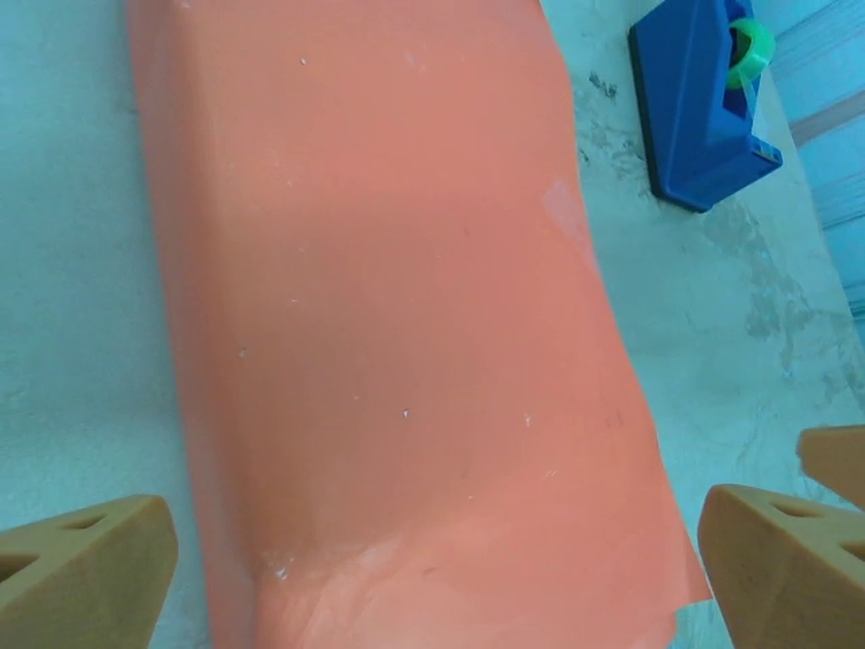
(1) Assess: does a 15 centimeters forward motion of the gripper leave the fingertips short of the green roll? Return a boolean.
Solution: true
(2) Which way in the frame, right or left, does the green roll need to be nudged to align with the gripper?
Solution: left
